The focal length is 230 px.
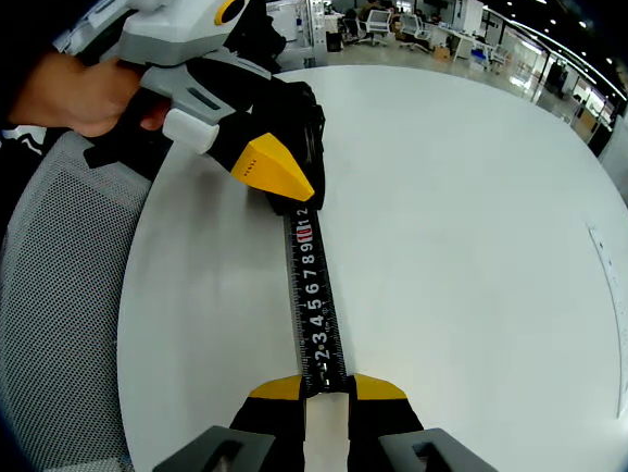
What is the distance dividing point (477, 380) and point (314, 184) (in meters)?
0.18

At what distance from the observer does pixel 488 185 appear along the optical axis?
0.583 feet

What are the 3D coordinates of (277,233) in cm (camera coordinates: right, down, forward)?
(-2.8, -0.2, 17.6)

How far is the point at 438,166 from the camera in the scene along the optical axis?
0.19 metres

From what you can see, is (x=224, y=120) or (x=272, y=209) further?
(x=272, y=209)

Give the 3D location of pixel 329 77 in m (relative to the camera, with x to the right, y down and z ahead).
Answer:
(0.023, -0.285, 0.342)

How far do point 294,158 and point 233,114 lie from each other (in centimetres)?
5.1

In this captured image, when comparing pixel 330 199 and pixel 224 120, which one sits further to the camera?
pixel 330 199

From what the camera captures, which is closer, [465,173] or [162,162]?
[465,173]

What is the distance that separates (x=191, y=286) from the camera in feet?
0.53

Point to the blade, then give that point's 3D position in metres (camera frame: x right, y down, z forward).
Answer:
(314, 312), at (0.000, 0.041, 0.119)

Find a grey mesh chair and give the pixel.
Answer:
(65,312)

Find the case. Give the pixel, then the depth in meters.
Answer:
(296, 125), 0.146 meters

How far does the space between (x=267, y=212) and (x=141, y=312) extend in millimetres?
147

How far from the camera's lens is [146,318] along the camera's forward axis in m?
0.15

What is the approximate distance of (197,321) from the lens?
14.7 cm

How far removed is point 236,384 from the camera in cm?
12.2

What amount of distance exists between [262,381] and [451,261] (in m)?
0.15

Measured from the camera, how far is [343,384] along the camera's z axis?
0.10m

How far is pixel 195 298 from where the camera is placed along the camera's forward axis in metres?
0.16
